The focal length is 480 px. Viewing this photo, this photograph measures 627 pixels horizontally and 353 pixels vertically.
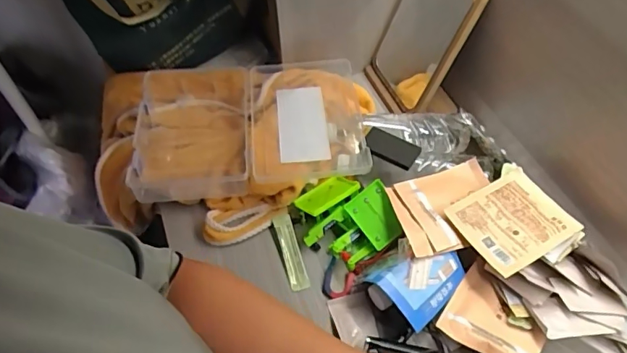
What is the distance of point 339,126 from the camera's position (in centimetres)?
73.3

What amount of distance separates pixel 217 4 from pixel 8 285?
26.70 inches

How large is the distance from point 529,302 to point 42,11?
1.043 meters

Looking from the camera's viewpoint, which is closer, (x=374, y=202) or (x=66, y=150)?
(x=374, y=202)

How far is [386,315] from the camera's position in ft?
1.926

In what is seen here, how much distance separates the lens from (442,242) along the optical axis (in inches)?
22.78

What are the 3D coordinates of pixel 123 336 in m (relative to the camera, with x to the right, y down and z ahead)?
(-0.107, 0.090, 0.273)

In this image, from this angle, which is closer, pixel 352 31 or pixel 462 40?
pixel 462 40

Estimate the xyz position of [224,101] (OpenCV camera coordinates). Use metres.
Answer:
(-0.146, -0.122, 0.789)

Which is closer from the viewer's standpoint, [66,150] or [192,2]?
[192,2]

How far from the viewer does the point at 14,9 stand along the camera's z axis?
3.241ft

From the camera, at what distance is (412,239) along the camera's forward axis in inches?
22.61

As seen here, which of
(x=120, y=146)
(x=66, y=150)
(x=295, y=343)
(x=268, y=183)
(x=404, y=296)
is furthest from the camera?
(x=66, y=150)

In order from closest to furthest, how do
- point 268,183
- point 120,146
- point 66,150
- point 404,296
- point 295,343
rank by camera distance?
point 295,343, point 404,296, point 268,183, point 120,146, point 66,150

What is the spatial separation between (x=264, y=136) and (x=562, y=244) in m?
0.415

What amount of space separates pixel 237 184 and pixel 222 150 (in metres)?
0.100

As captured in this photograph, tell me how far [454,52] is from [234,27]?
0.387m

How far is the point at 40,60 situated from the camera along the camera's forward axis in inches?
42.37

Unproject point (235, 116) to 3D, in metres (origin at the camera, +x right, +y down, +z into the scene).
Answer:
(-0.127, -0.097, 0.788)

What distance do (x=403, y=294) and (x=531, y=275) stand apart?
14.4 centimetres

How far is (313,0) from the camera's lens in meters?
0.890

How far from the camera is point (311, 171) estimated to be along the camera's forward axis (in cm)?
66.5

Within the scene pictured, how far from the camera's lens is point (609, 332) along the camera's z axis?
1.674 feet
